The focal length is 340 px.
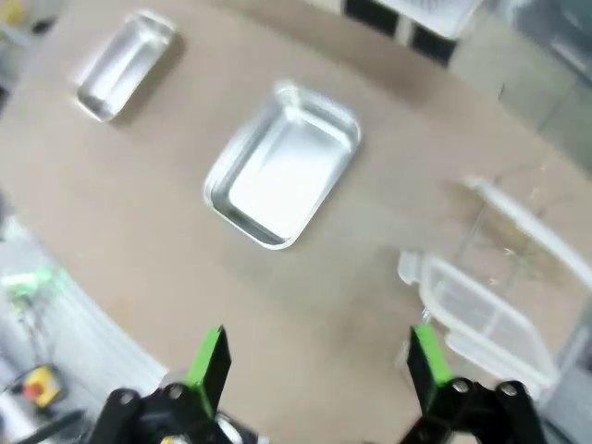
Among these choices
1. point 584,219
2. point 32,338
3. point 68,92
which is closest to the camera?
point 584,219

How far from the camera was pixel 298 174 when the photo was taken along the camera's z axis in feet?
1.410

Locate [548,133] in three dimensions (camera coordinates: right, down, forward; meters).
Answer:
(1.118, -0.427, 1.156)

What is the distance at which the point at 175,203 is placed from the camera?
17.91 inches

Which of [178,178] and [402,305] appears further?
[178,178]

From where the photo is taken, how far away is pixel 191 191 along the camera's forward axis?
452mm

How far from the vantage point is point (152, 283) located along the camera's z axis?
45.5 centimetres

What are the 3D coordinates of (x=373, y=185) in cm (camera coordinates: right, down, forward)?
(9.7, -5.6, 41.7)

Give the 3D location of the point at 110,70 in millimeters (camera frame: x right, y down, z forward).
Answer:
(-327, -280, 484)

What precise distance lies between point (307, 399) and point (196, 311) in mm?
194

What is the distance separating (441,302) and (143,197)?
0.439 meters

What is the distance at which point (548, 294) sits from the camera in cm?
36.8

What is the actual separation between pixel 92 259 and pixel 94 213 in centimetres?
7.5

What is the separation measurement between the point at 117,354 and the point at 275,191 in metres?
0.505

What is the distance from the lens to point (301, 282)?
42.3 centimetres

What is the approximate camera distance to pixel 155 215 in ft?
1.505

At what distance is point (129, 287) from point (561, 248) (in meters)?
0.631

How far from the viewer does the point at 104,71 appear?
18.68 inches

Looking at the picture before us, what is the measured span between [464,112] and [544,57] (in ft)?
4.622

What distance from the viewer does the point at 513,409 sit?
0.237 ft

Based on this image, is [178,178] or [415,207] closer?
[415,207]

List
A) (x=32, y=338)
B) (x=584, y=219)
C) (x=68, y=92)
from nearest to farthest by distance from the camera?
(x=584, y=219) < (x=68, y=92) < (x=32, y=338)
